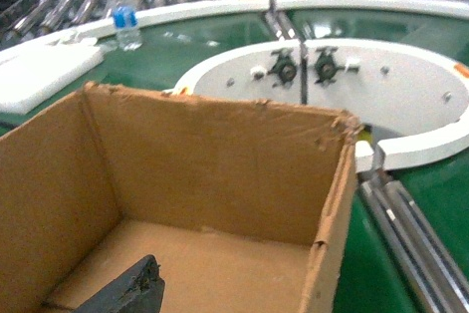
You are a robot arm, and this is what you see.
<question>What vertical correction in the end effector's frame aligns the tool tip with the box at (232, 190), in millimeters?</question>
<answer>177 mm down</answer>
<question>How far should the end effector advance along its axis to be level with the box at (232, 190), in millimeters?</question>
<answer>323 mm</answer>
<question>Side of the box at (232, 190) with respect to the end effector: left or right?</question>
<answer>Left</answer>
